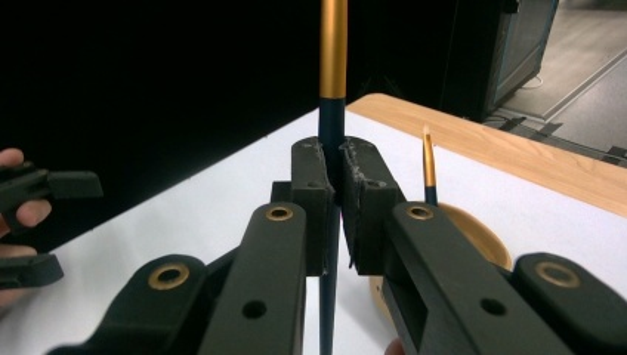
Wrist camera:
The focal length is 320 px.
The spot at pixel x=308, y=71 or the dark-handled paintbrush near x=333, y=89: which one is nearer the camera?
The dark-handled paintbrush near x=333, y=89
